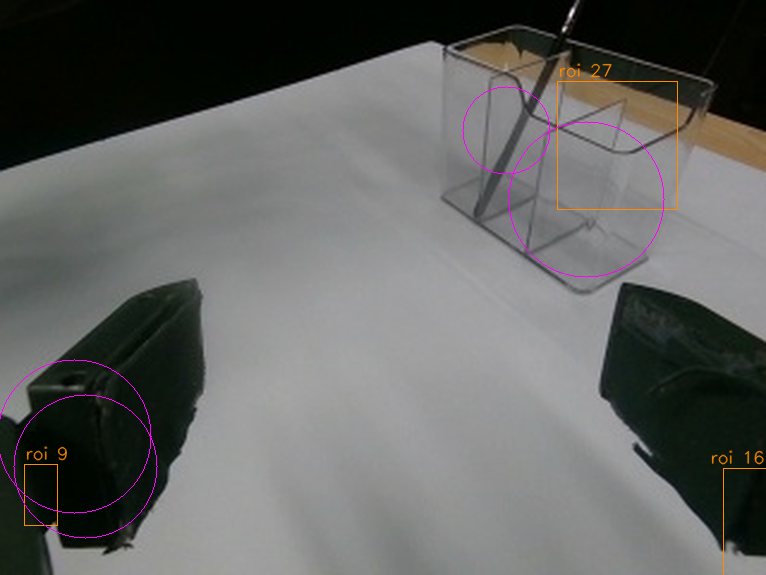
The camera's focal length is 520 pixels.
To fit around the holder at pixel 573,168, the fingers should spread one hundred thirty-six millimetres.
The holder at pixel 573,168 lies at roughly two hundred forty-eight millimetres from the camera.
